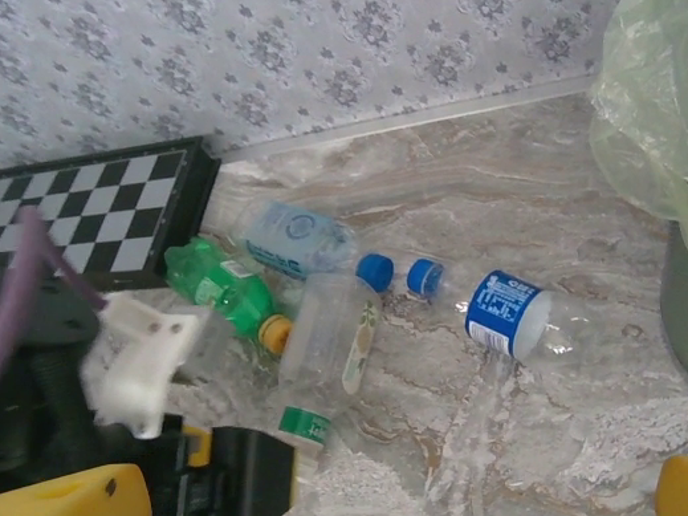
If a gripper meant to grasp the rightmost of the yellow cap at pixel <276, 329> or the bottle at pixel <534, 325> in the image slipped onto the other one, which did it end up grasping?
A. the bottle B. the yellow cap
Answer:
B
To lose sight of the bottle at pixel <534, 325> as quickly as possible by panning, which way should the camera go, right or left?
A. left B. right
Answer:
A
